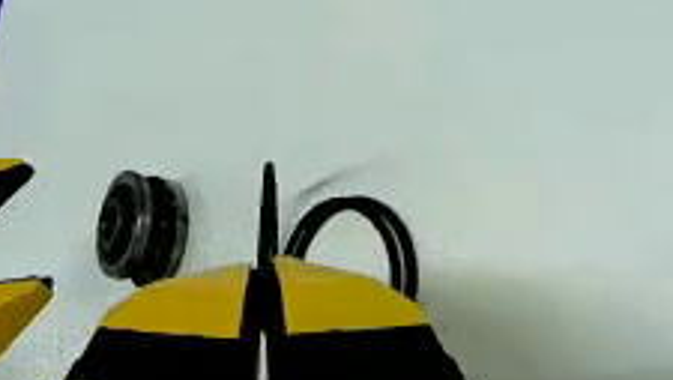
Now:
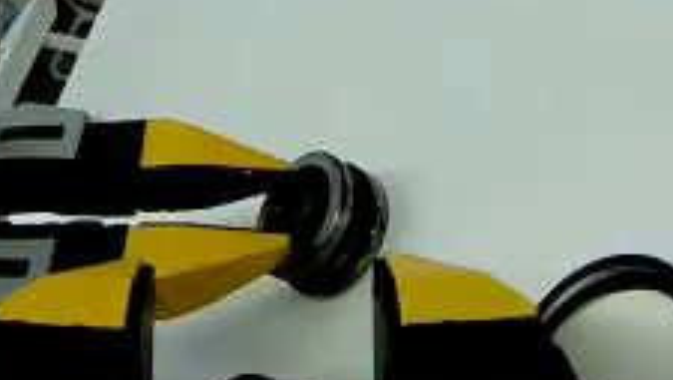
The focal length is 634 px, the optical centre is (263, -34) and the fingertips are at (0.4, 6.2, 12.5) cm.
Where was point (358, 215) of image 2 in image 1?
[159, 216]
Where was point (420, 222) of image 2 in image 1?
[212, 215]
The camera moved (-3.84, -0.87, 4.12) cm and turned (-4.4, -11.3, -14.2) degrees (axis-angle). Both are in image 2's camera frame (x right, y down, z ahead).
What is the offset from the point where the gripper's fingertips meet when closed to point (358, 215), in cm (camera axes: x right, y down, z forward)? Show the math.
Same point in image 1: (159, 216)
Lens distortion: too large to triangulate
Estimated depth ≈ 16.7 cm
Right of the camera ≈ 2.7 cm
Down from the camera ≈ 7.0 cm
From the fingertips = (right, down, depth) - fingertips = (2.7, 7.0, 16.7) - (0.4, 6.2, 12.5) = (2.3, 0.8, 4.2) cm
Would closing now pinch that exact spot? no
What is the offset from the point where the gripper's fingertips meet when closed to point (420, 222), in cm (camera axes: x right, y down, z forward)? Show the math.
Same point in image 1: (212, 215)
Lens distortion: too large to triangulate
Estimated depth ≈ 16.0 cm
Right of the camera ≈ 4.3 cm
Down from the camera ≈ 7.0 cm
From the fingertips = (right, down, depth) - fingertips = (4.3, 7.0, 16.0) - (0.4, 6.2, 12.5) = (3.9, 0.8, 3.5) cm
Would closing now pinch that exact spot? no
